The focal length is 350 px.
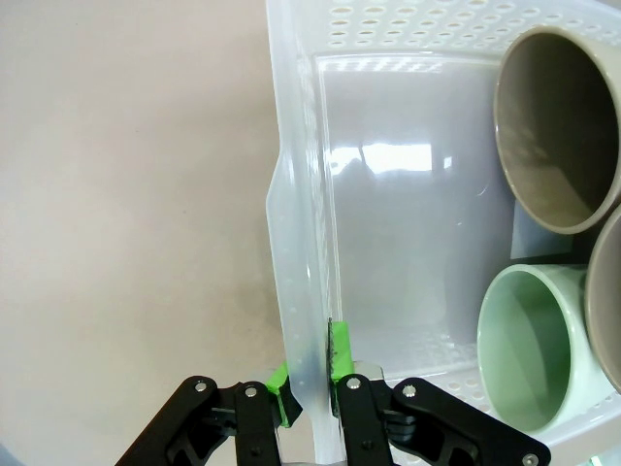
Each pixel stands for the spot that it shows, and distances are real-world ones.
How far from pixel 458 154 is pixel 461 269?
0.063m

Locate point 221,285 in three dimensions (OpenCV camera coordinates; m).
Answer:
(-0.050, 0.027, 0.195)

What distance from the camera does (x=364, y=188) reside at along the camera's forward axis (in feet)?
0.573

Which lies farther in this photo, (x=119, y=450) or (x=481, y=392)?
(x=119, y=450)

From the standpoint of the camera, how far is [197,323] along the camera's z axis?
0.665 ft

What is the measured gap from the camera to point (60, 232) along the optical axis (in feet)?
0.623

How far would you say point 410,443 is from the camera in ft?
0.315

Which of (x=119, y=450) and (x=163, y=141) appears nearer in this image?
(x=163, y=141)

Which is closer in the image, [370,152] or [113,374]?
[370,152]

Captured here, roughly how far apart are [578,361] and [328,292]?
126mm

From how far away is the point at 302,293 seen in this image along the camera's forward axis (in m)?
0.108

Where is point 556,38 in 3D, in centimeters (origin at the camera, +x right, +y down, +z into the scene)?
(9.8, -7.9, 9.8)

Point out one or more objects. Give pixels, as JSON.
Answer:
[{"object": "cup mouths", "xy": [558, 127]}]

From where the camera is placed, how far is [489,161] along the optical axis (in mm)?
169

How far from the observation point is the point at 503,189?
6.78 inches

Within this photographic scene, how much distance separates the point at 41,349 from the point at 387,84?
314 millimetres

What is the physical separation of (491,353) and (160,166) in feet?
0.695

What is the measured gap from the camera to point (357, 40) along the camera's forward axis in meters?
0.138
